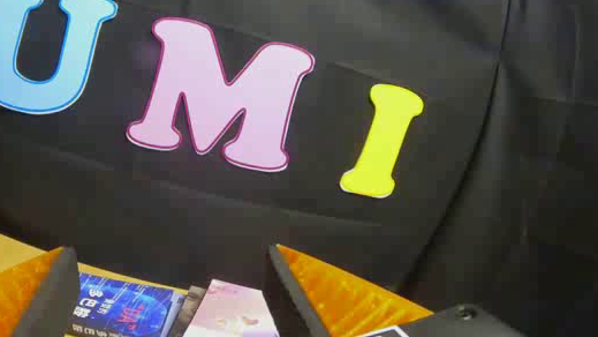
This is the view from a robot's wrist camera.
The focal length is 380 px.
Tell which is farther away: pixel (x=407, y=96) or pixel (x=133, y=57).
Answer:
pixel (x=407, y=96)
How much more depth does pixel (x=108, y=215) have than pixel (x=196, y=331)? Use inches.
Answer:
roughly 10.4 in
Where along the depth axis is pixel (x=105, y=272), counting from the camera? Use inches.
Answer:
roughly 29.7 in
